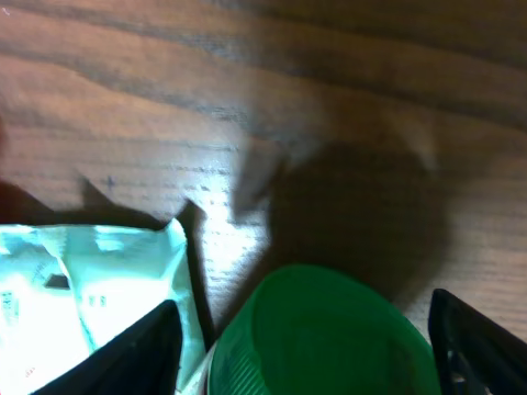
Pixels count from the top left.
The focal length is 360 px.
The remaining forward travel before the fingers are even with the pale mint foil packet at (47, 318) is 0.5 inches.
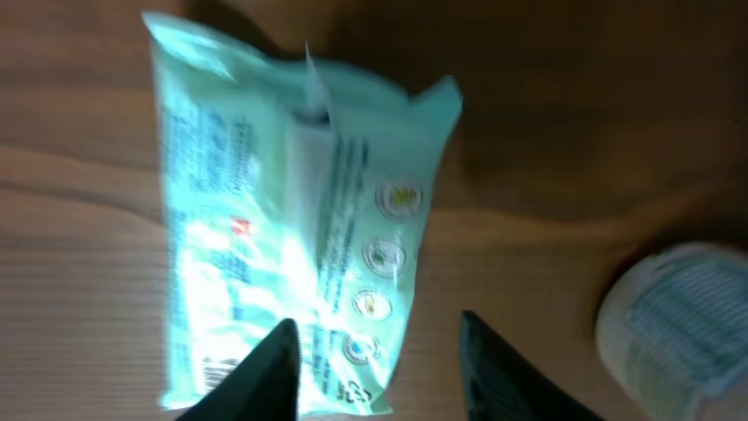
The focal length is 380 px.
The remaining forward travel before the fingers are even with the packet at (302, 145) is 1.5 inches.
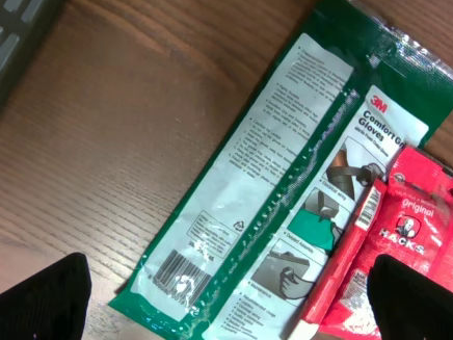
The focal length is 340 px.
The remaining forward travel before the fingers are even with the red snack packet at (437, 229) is 5.0 inches.
